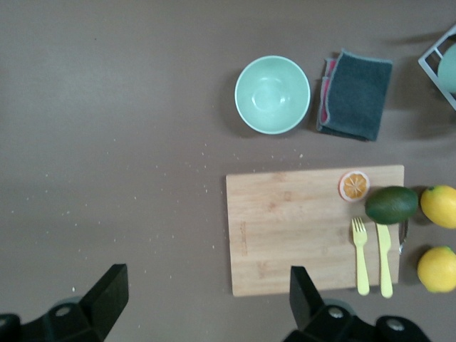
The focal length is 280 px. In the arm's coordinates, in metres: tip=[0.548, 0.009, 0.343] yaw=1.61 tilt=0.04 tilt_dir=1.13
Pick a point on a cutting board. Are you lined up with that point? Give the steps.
Cutting board: pixel (290, 217)
Going straight down, the gripper lands at: (215, 179)
Gap right in the image: about 0.135 m
Gap up in the image: about -0.070 m
Image right, in the arm's axes = (cos(yaw), sin(yaw)) = (cos(1.61), sin(1.61)) = (-0.039, 0.999)
Image up, in the arm's axes = (-sin(yaw), cos(yaw)) = (-0.999, -0.039)
Move = gap right * image right + gap up * image up = 0.135 * (-0.039, 0.999) + (-0.070) * (-0.999, -0.039) = (0.065, 0.138) m
Goal = tip + move = (0.548, 0.009) + (0.065, 0.138) = (0.613, 0.147) m
Distance to move = sqrt(0.065^2 + 0.138^2) = 0.153 m
Lined up (within 0.02 m)? 0.153 >= 0.02, so no
